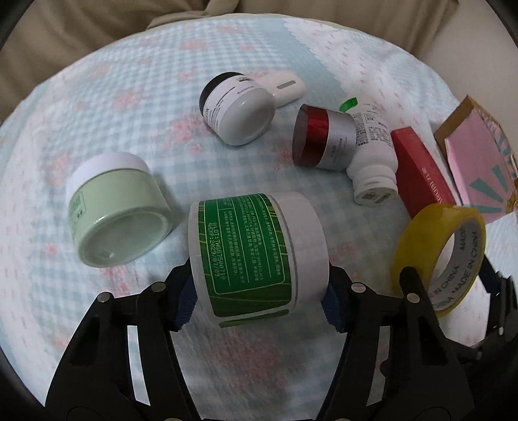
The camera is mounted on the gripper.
would the green label located at (x=242, y=239) be more than 3.2 inches across
Answer yes or no.
No.

i need the depth for the black lid
Give it in inches.
5.3 inches.

What's the camera depth reading for the green label located at (x=242, y=239), in inches?
3.0 inches.

